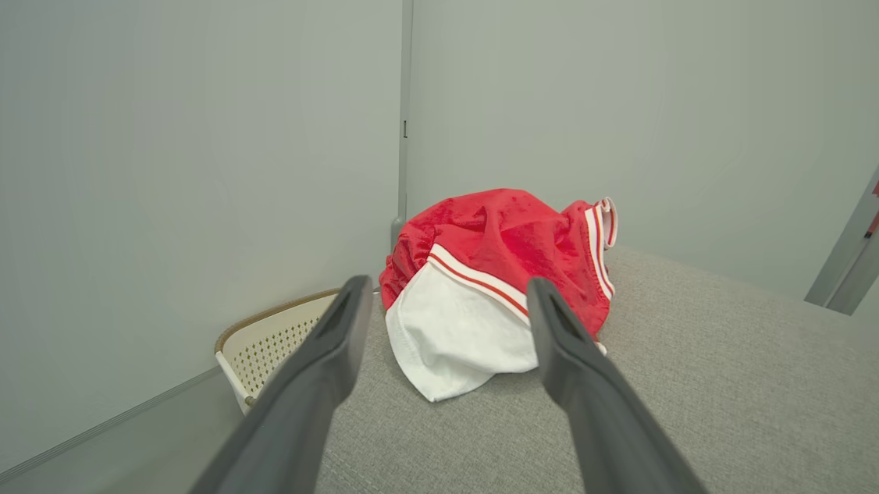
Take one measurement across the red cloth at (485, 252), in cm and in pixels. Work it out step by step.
Physical size ≈ 18.1 cm
Edges: (397, 242), (602, 267)
Size in pixels = √((602 - 397)² + (267 - 242)²) = 207 px
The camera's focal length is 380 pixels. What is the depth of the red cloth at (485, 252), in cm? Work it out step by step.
Distance = focal length × physical size / size in pixels = 380 × 18.1 / 207 = 33.2 cm
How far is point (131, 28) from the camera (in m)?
0.410
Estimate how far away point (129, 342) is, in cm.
52.1
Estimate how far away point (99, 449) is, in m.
0.532
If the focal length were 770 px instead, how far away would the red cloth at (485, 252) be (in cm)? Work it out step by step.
Distance = focal length × physical size / size in pixels = 770 × 18.1 / 207 = 67.3 cm
